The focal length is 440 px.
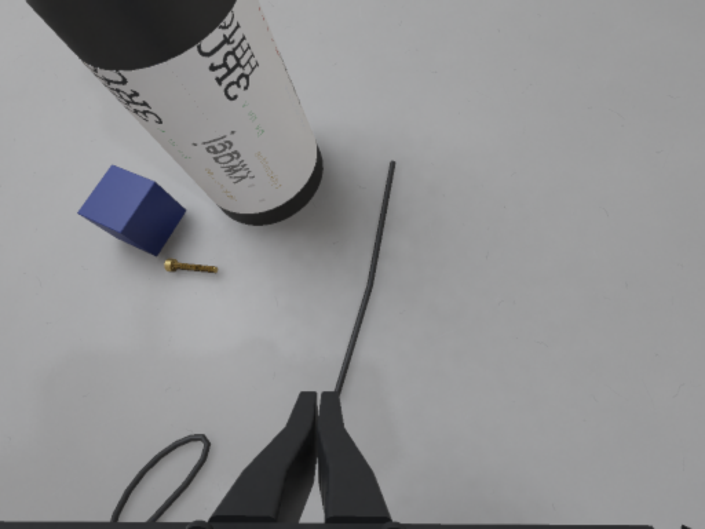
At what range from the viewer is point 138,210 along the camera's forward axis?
0.234m

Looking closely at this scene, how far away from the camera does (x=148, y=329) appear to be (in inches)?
9.54

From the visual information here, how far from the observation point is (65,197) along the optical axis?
0.948 feet

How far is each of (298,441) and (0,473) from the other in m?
0.217

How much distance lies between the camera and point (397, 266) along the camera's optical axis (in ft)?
0.753

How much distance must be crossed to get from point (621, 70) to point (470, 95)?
0.083 metres

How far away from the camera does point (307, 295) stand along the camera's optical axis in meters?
0.233

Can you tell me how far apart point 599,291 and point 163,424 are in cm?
22.1

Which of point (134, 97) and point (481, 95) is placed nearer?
point (134, 97)

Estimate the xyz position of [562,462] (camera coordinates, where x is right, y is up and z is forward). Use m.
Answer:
(0.088, -0.082, 0.184)

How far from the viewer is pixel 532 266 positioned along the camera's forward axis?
21.7 centimetres

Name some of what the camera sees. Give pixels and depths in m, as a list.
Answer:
- cube [132, 210]: 0.233 m
- bottle [203, 94]: 0.162 m
- bolt [175, 266]: 0.248 m

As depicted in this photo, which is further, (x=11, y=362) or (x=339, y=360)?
(x=11, y=362)

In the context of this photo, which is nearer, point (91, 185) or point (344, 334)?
point (344, 334)

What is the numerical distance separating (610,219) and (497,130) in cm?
7.7

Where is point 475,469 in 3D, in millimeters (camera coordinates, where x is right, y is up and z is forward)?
(53, -87, 189)

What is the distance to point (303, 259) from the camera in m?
0.241

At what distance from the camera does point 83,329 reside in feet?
0.819
